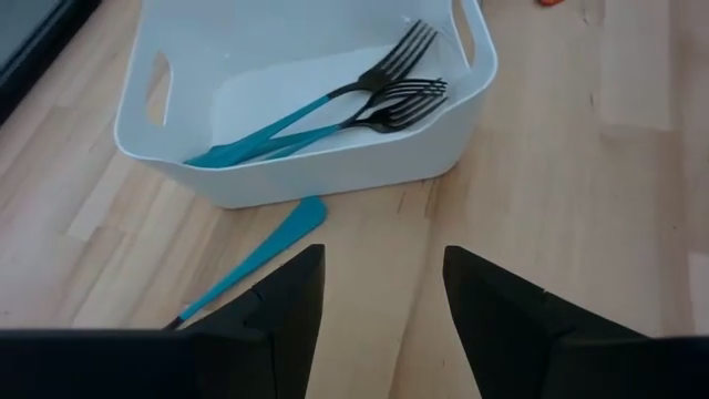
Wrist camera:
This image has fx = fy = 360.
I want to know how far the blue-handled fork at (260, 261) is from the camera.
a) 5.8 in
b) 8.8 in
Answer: b
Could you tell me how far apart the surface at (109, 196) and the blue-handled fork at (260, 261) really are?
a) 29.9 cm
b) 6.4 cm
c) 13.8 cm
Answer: c
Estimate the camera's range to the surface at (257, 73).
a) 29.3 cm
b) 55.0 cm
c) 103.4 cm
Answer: a
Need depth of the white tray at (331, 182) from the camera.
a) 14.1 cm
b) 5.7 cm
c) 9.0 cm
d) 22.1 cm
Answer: d
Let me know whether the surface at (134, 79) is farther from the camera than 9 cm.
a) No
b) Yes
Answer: b
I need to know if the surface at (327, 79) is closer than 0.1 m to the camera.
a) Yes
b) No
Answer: b
